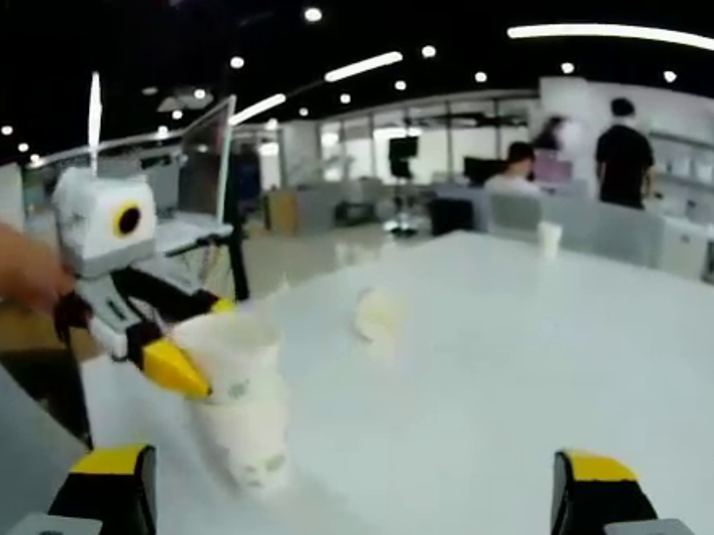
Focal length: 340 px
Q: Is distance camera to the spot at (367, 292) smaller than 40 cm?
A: no
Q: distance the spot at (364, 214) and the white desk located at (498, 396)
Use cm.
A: 553.4
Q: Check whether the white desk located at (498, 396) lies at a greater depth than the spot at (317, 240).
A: no
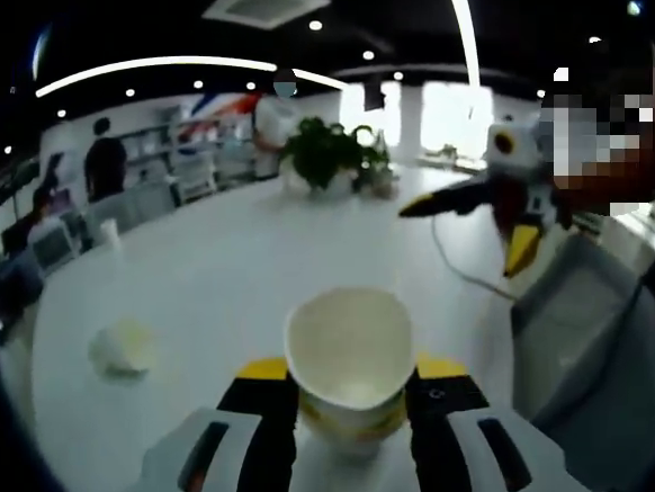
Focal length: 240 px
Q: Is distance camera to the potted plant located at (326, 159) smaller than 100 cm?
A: yes
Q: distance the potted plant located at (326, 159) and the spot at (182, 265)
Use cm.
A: 52.7
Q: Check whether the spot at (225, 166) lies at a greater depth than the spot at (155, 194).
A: yes
